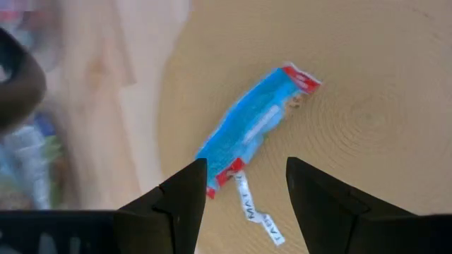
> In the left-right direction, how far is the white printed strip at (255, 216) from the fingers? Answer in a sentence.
The side offset from the fingertips to the white printed strip at (255, 216) works out to 1.4 cm to the right.
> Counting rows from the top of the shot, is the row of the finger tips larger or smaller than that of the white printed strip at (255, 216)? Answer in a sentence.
The row number is smaller for the finger tips.
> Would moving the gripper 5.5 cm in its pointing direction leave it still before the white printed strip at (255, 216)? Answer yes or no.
yes
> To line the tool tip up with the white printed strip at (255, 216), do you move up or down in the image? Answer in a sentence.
Going by the hand-eye camera, the hand must shift toward the white printed strip at (255, 216) down.
